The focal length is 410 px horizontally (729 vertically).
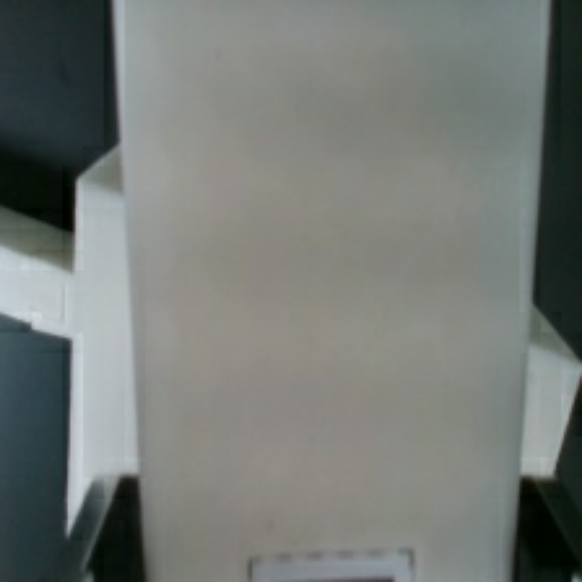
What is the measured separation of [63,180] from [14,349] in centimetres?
6.8

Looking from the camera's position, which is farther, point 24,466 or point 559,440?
point 24,466

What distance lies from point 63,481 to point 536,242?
29.5 cm

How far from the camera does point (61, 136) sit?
21.9cm

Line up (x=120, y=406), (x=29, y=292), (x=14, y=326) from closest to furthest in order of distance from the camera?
(x=120, y=406), (x=29, y=292), (x=14, y=326)

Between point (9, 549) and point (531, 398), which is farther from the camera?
point (9, 549)

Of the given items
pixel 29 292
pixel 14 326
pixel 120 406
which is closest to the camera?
pixel 120 406

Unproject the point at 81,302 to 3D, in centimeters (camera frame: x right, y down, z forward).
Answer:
(-4.5, 0.2, 8.6)

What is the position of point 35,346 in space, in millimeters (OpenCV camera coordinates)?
(-152, 20, 241)

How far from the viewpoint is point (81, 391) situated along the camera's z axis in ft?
0.296

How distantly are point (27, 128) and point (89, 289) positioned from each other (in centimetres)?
17.2

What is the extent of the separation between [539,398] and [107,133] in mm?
208

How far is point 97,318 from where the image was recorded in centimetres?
8.7

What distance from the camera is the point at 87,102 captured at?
0.216m

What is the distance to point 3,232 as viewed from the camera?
0.210 metres

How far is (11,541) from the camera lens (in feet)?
0.871

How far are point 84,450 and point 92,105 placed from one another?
156 millimetres

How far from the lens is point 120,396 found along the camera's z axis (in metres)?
0.091

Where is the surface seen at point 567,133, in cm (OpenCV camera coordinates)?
(14.8, -4.7, 22.3)

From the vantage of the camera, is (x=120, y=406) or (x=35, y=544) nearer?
(x=120, y=406)

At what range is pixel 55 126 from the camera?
0.218 m

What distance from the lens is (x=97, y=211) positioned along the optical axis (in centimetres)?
8.2
